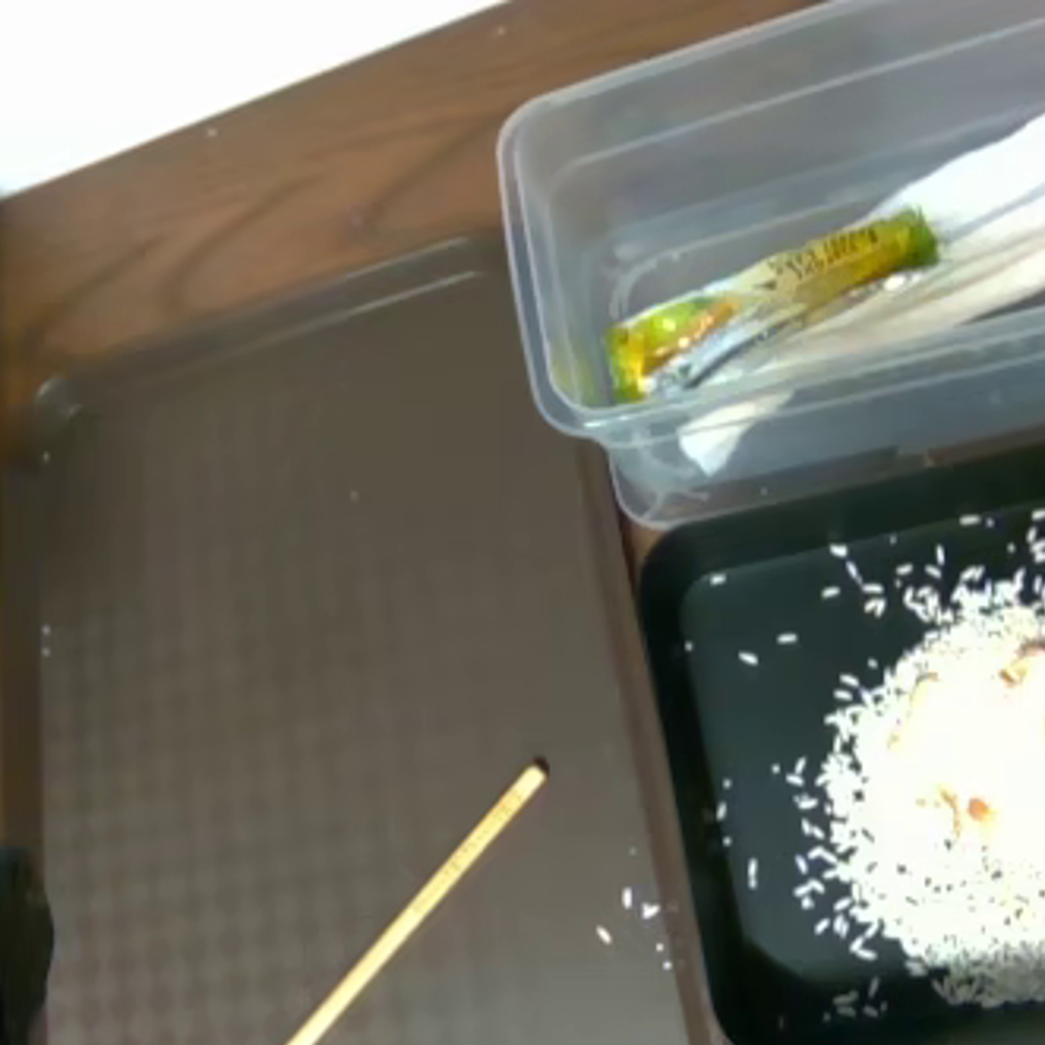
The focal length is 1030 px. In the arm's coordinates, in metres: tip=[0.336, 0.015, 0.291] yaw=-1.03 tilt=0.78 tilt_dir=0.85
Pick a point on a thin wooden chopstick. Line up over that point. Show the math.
Thin wooden chopstick: at (531, 778)
Going straight down, the gripper lands at: (785, 898)
Gap right in the picture ≈ -0.094 m
Gap up in the picture ≈ 0.045 m
Picture right, in the arm's axes = (cos(yaw), sin(yaw)) = (cos(-1.03), sin(-1.03)) = (0.515, -0.857)
Picture up, in the arm's axes = (-sin(yaw), cos(yaw)) = (0.857, 0.515)
Move = gap right × picture right + gap up × picture up = -0.094 × (0.515, -0.857) + 0.045 × (0.857, 0.515) = (-0.010, 0.104) m
New position = tip + move = (0.336, 0.015) + (-0.010, 0.104) = (0.326, 0.119) m
Distance to move = √((-0.010)² + 0.104²) = 0.104 m
Already lined up (within 0.02 m)? 0.104 ≥ 0.02, so no
